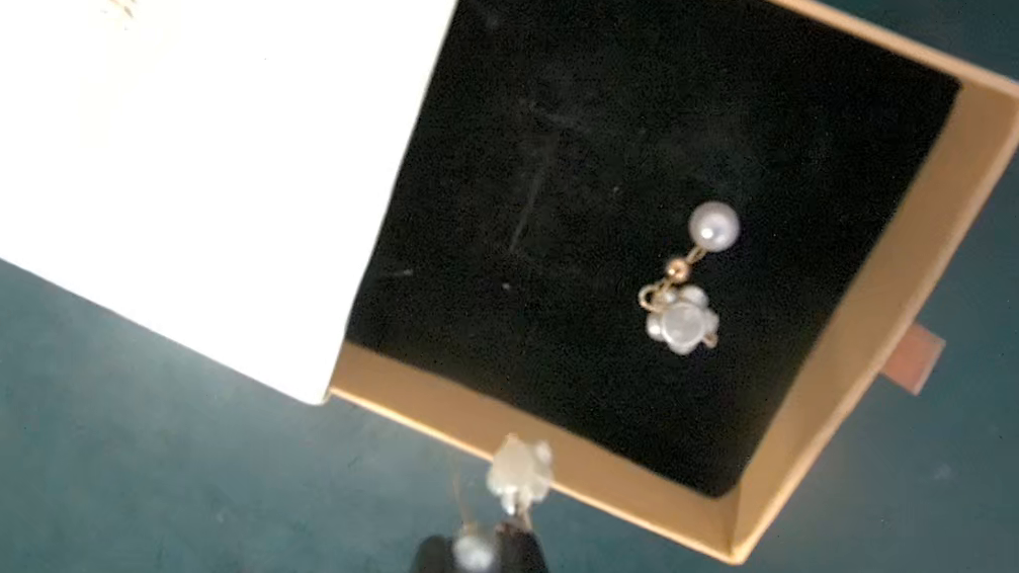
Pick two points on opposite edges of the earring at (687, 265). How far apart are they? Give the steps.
Actual size ≈ 2.5 cm
Edges: (670, 348), (700, 205)
Size in pixels = √((700 − 670)² + (348 − 205)²) = 146 px
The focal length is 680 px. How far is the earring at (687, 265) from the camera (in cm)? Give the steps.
Distance = focal length × actual size ÷ size in pixels = 680 × 2.5 ÷ 146 = 11.6 cm
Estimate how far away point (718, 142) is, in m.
0.116
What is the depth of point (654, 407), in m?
0.134
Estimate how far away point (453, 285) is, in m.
0.134
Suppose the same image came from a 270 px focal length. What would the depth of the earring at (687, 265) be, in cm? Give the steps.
Distance = focal length × actual size ÷ size in pixels = 270 × 2.5 ÷ 146 = 4.6 cm
